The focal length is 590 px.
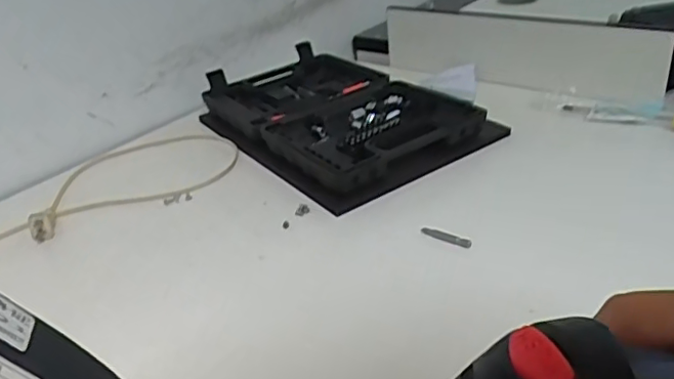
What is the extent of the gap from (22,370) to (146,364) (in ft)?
0.906

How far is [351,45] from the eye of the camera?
45.57 inches

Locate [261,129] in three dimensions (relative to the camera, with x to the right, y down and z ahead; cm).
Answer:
(-8.8, -7.0, 69.3)

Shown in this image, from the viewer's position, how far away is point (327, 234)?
0.560 m

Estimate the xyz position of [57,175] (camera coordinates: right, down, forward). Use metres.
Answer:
(-0.356, -0.018, 0.756)

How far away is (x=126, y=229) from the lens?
607mm

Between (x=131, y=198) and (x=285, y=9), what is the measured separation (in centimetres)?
47.1

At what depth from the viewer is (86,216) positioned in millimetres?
629

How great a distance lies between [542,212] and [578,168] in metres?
0.074

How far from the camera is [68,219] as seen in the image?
0.628 meters

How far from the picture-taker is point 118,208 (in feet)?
2.116

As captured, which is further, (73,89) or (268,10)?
(268,10)

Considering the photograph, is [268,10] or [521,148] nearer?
[521,148]

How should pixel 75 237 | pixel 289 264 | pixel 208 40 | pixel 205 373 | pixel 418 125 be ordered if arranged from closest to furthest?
pixel 205 373 → pixel 289 264 → pixel 75 237 → pixel 418 125 → pixel 208 40

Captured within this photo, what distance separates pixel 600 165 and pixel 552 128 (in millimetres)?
71

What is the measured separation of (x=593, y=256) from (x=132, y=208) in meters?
0.593

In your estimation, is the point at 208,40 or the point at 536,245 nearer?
the point at 536,245

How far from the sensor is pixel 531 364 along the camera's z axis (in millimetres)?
131

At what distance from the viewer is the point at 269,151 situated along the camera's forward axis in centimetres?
68.6

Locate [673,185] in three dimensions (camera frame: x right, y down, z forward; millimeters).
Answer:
(407, -4, 717)

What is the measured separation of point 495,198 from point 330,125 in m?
0.218

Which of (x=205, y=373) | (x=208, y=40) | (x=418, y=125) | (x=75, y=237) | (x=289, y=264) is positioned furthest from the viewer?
(x=208, y=40)

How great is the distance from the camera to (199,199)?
642 millimetres
